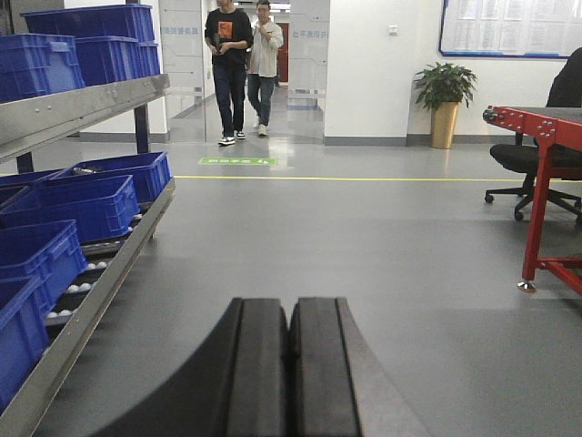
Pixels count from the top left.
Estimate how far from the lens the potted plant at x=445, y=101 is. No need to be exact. 4.7 m
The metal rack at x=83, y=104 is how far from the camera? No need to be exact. 1.2 m
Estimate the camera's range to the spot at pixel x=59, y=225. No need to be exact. 1.4 m
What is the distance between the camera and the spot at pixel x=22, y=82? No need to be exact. 1.1 m
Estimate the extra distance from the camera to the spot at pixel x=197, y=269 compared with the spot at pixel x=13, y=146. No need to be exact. 1.2 m
